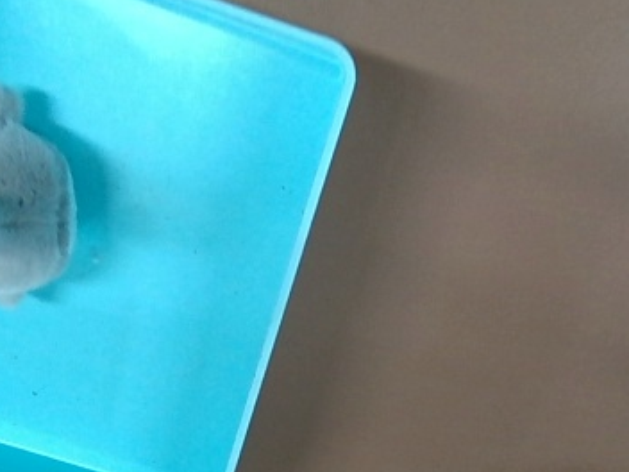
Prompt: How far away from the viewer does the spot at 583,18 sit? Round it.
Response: 14 inches

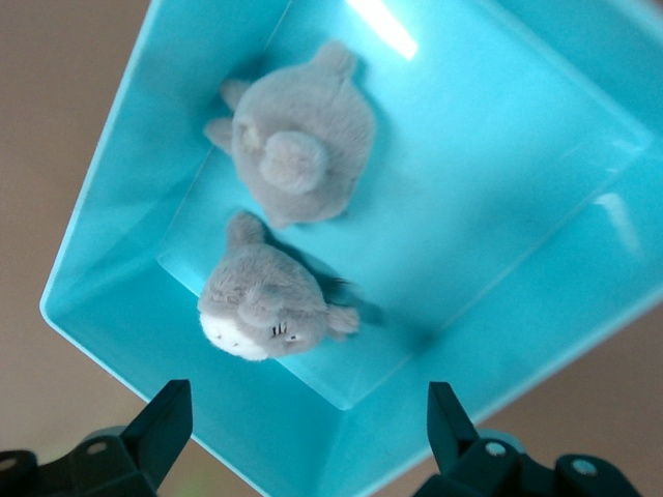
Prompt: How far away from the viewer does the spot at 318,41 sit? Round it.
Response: 10 inches

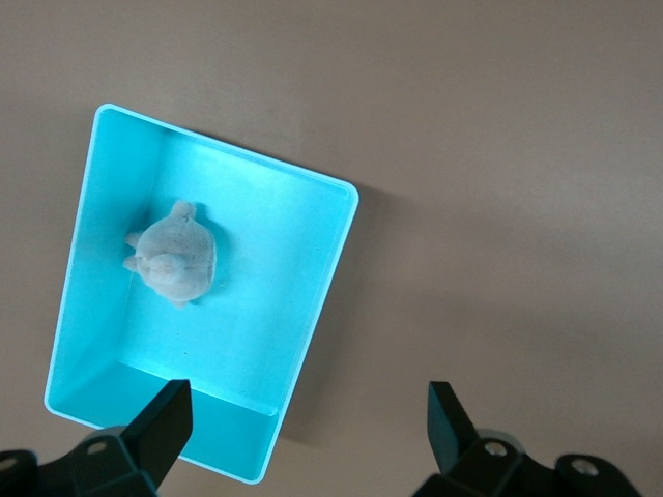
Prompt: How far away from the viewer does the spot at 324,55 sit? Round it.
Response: 16 inches

